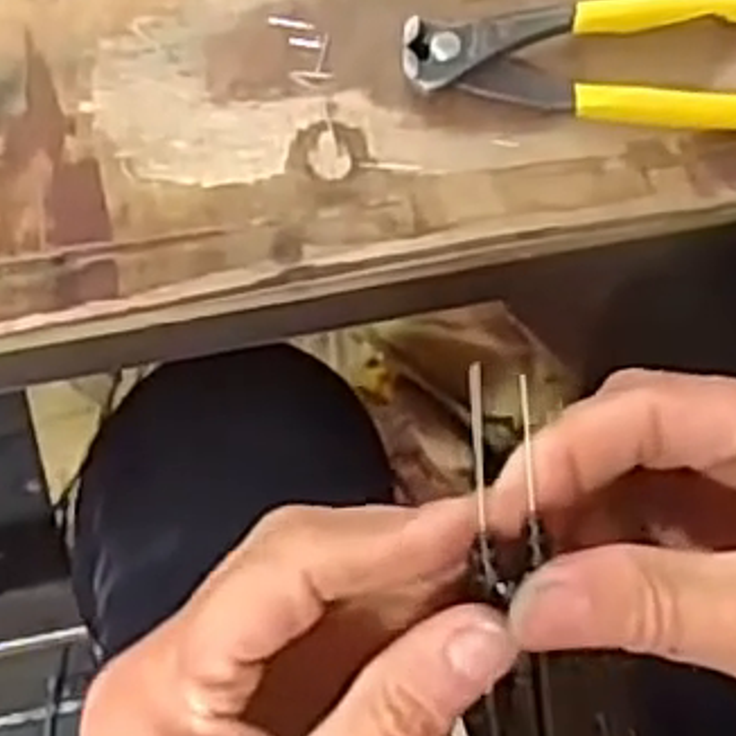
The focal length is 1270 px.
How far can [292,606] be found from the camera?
27.4 cm

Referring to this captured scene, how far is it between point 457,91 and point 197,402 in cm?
16.7

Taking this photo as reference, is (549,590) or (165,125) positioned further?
(165,125)

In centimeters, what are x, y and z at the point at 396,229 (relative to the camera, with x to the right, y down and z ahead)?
(0.9, -4.5, 41.2)

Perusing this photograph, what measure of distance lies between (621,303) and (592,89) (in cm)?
11.9

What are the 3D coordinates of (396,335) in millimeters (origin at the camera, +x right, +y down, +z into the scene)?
(24, -28, 1062)

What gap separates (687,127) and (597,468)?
0.184 metres

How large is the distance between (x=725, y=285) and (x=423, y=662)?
0.277 metres

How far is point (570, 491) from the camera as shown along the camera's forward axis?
271 millimetres

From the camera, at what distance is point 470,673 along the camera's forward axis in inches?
10.39

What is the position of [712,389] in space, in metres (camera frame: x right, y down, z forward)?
(0.073, 0.005, 0.268)

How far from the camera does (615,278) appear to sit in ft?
1.652

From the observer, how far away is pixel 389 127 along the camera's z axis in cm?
42.5

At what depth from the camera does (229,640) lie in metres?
0.273

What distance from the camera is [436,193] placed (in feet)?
1.362

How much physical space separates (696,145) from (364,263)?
118 millimetres

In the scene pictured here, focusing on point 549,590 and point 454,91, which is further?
point 454,91

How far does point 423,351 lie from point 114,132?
0.639 m

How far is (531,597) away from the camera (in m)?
0.252

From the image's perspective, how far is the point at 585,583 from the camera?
0.255 meters
